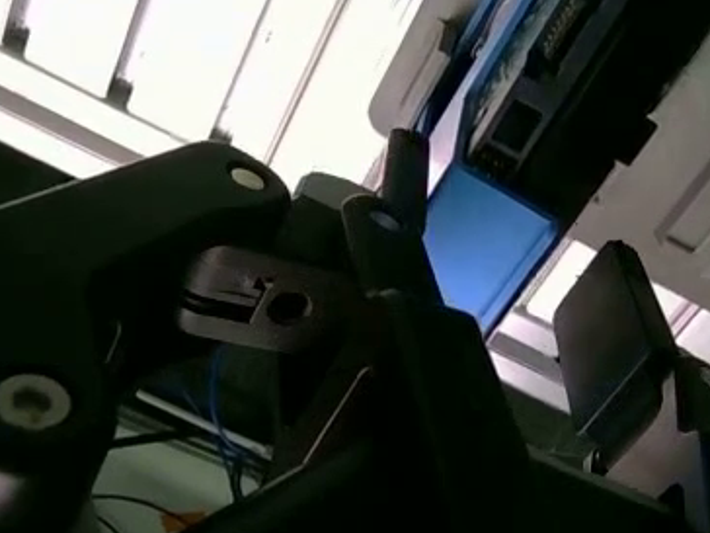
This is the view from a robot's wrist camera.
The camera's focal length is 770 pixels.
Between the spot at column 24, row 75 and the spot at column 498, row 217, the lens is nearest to the spot at column 498, row 217.
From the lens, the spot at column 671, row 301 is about 30.7 cm away.
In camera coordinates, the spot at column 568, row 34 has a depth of 11.8 cm.
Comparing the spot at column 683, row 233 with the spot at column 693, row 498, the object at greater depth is the spot at column 683, row 233.
